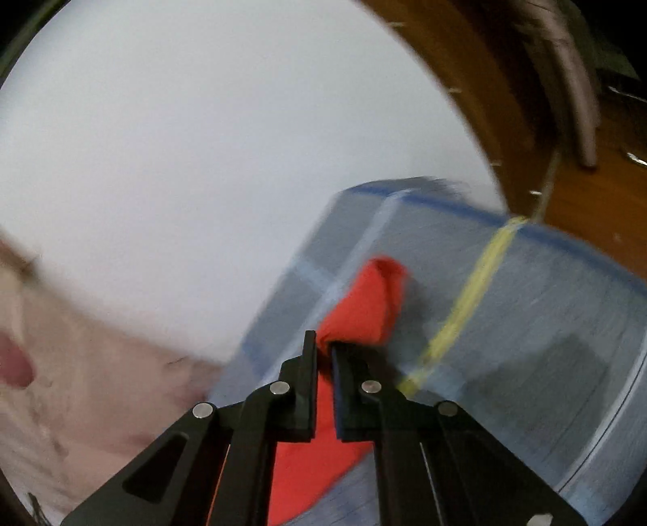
Identify the one closer to the camera: the spot at column 528, row 183 or the spot at column 381, row 155. -> spot at column 381, row 155
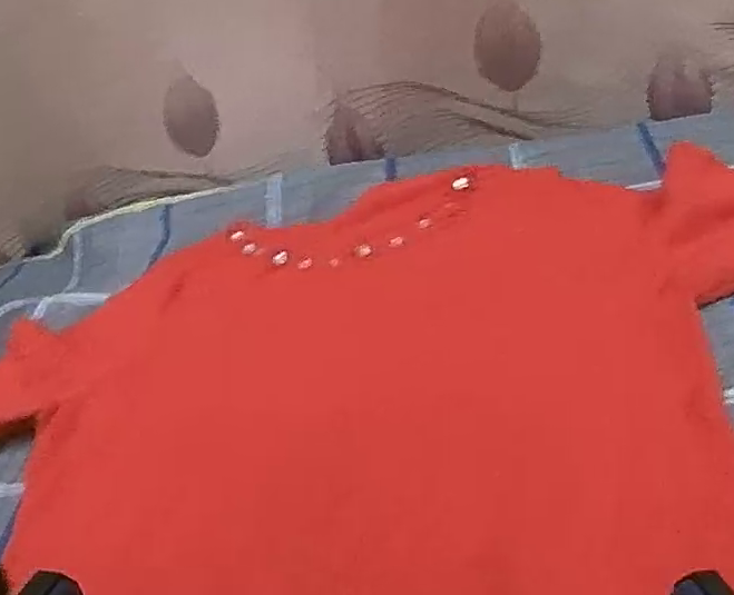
Identify the one closer to the camera: the spot at column 714, row 206 or the spot at column 227, row 61. -> spot at column 714, row 206
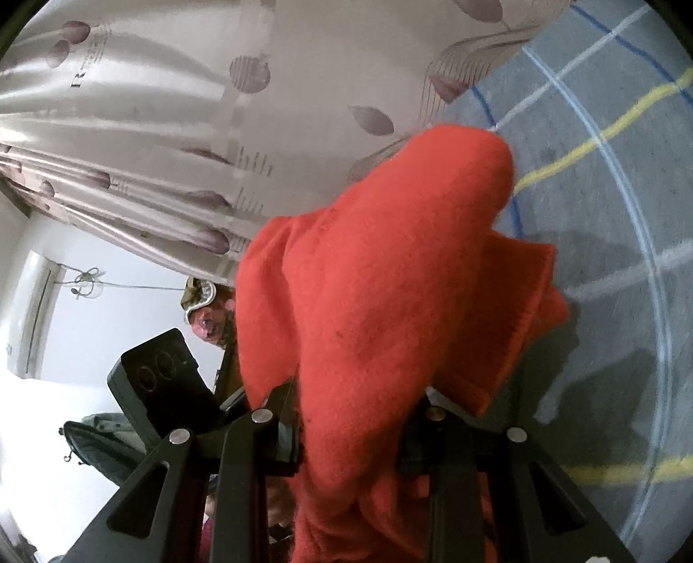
Identify the one closer to the camera: the spot at column 525, row 148 or the spot at column 328, row 480. -> spot at column 328, row 480
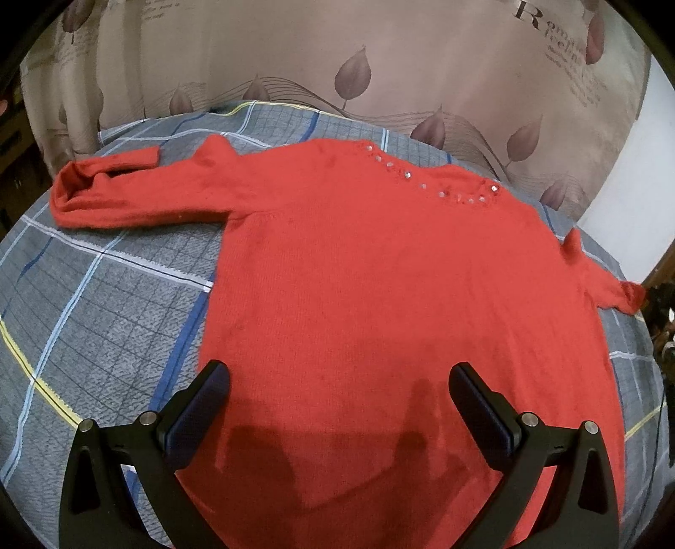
Identify the one closer to the camera: the spot at column 182, row 138 or the spot at column 413, row 390. -> spot at column 413, row 390
